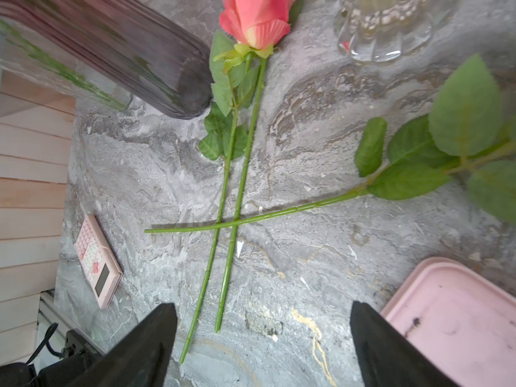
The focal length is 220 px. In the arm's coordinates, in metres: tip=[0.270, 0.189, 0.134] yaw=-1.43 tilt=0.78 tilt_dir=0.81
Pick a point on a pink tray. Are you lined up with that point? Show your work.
Pink tray: pixel (491, 343)
Spot straight below the gripper: (337, 264)
Error right in the picture ~ 0.093 m
Error up in the picture ~ -0.026 m
Picture right, in the arm's axes = (cos(yaw), sin(yaw)) = (cos(-1.43), sin(-1.43)) = (0.140, -0.990)
Picture up, in the arm's axes = (-sin(yaw), cos(yaw)) = (0.990, 0.140)
Move = error right * picture right + error up * picture up = 0.093 * (0.140, -0.990) + (-0.026) * (0.990, 0.140) = (-0.013, -0.096) m
New position = tip + move = (0.270, 0.189) + (-0.013, -0.096) = (0.257, 0.093) m
Distance to move = sqrt((-0.013)**2 + (-0.096)**2) = 0.097 m
Lined up (within 0.02 m)? 0.097 >= 0.02, so no
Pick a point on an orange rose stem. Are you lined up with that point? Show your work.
Orange rose stem: pixel (263, 61)
Spot straight below the gripper: (337, 264)
Error right in the picture ~ -0.073 m
Error up in the picture ~ 0.207 m
Picture right, in the arm's axes = (cos(yaw), sin(yaw)) = (cos(-1.43), sin(-1.43)) = (0.140, -0.990)
Picture up, in the arm's axes = (-sin(yaw), cos(yaw)) = (0.990, 0.140)
Move = error right * picture right + error up * picture up = -0.073 * (0.140, -0.990) + 0.207 * (0.990, 0.140) = (0.195, 0.101) m
New position = tip + move = (0.270, 0.189) + (0.195, 0.101) = (0.465, 0.290) m
Distance to move = sqrt(0.195**2 + 0.101**2) = 0.220 m
Lined up (within 0.02 m)? 0.220 >= 0.02, so no
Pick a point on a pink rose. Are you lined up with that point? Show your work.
Pink rose: pixel (254, 20)
Spot straight below the gripper: (337, 264)
Error right in the picture ~ -0.055 m
Error up in the picture ~ 0.212 m
Picture right, in the arm's axes = (cos(yaw), sin(yaw)) = (cos(-1.43), sin(-1.43)) = (0.140, -0.990)
Picture up, in the arm's axes = (-sin(yaw), cos(yaw)) = (0.990, 0.140)
Move = error right * picture right + error up * picture up = -0.055 * (0.140, -0.990) + 0.212 * (0.990, 0.140) = (0.202, 0.084) m
New position = tip + move = (0.270, 0.189) + (0.202, 0.084) = (0.472, 0.273) m
Distance to move = sqrt(0.202**2 + 0.084**2) = 0.219 m
Lined up (within 0.02 m)? 0.219 >= 0.02, so no
